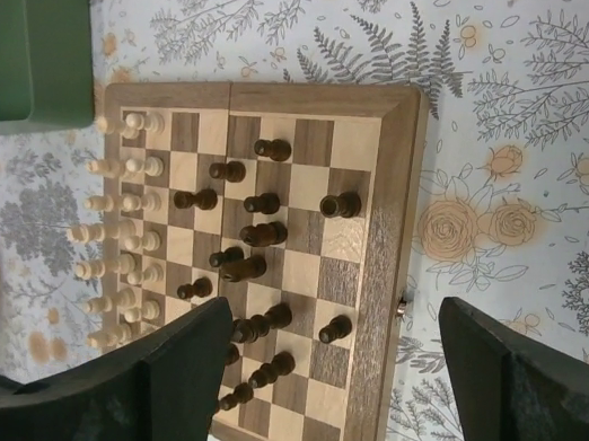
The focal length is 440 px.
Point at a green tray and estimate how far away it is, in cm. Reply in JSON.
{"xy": [31, 20], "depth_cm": 37.2}
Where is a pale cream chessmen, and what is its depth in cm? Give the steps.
Pixel: (150, 241)
Opposite edges: (125, 248), (160, 238)
Apparent size = sqrt((160 - 125)**2 + (248 - 238)**2) = 36 px
Real size ~ 2.9 cm
Distance = focal length * real size / apparent size = 440 * 2.9 / 36 = 35.4 cm
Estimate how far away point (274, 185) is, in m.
0.32
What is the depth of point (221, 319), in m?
0.14
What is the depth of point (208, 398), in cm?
12.6
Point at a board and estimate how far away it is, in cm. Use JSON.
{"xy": [316, 422], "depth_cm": 32.7}
